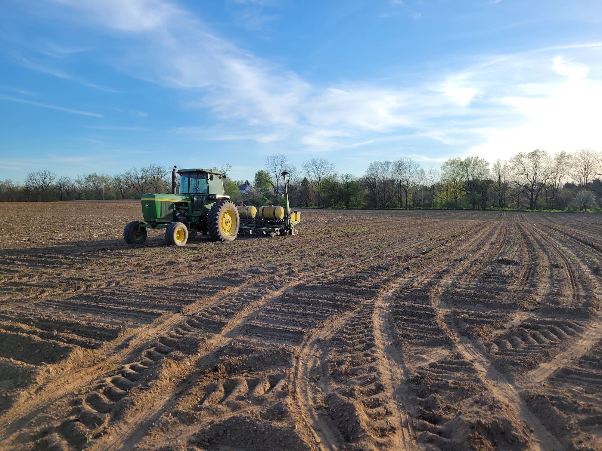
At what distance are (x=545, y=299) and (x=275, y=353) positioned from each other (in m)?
4.91

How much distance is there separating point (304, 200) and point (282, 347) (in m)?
63.1

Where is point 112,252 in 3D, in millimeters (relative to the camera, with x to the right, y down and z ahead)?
(-5661, 807, 10398)

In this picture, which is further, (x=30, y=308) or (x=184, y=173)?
(x=184, y=173)

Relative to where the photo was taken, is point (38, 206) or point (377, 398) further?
point (38, 206)

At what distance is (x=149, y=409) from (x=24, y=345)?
233cm

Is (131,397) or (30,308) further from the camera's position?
(30,308)

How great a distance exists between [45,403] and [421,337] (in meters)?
4.15

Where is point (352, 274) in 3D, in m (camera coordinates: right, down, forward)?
(1.20, 1.13, 8.08)

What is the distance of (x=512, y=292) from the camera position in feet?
21.2

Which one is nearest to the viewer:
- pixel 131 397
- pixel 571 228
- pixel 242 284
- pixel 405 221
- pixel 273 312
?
pixel 131 397

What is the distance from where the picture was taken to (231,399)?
3.18 metres

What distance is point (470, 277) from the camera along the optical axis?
772 centimetres

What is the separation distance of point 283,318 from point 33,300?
4378mm

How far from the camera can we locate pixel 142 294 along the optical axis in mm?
6285

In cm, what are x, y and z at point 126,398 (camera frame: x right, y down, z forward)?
(-157, 157, 313)

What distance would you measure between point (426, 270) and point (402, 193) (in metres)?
68.3

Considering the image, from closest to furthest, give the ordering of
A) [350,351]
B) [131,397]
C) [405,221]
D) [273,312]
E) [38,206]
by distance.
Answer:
[131,397] < [350,351] < [273,312] < [405,221] < [38,206]

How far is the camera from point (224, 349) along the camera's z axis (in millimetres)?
4160

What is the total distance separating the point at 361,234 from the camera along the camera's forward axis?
55.6 feet

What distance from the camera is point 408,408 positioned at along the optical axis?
10.1 feet

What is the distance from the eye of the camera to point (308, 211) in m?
49.0

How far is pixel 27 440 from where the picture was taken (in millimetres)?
2689
